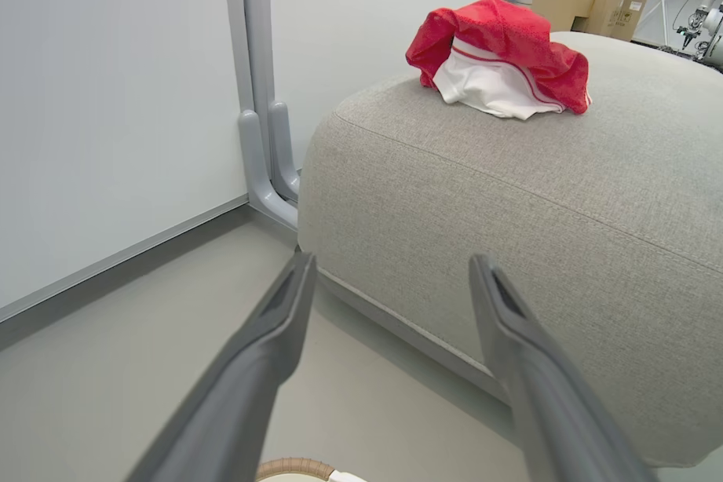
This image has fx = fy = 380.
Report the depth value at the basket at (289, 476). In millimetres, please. 327 millimetres
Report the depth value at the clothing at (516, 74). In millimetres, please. 414 millimetres
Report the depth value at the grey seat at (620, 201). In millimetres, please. 335 millimetres
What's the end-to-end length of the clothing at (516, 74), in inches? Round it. 8 inches
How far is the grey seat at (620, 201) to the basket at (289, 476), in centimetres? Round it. 38 centimetres
